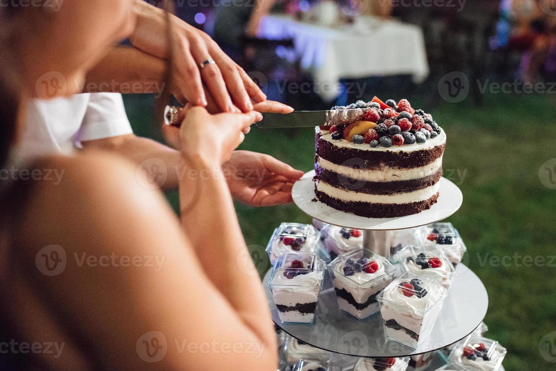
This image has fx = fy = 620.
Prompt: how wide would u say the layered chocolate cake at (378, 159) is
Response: 19.8 centimeters

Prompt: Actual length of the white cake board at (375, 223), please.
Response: 24.3 centimeters

